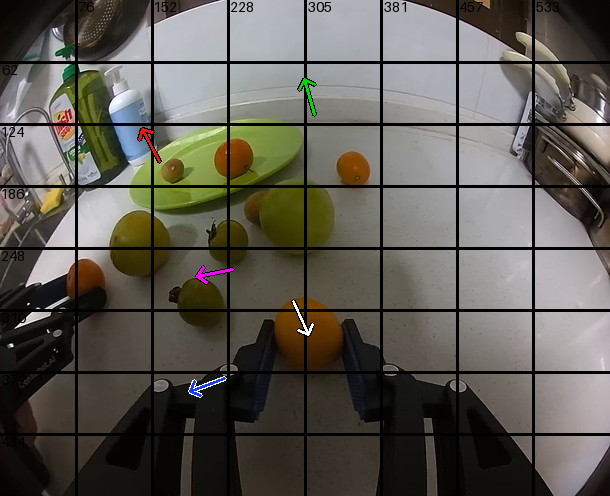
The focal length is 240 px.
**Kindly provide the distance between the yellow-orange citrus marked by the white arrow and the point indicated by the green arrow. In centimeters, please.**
37.4 centimeters

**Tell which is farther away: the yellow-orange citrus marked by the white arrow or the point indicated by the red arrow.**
The point indicated by the red arrow

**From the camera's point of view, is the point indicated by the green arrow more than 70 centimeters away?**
No

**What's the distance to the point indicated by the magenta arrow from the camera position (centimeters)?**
15.5 centimeters

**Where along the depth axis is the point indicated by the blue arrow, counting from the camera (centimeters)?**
6.7 centimeters

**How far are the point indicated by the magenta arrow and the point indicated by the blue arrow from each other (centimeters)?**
10.2 centimeters

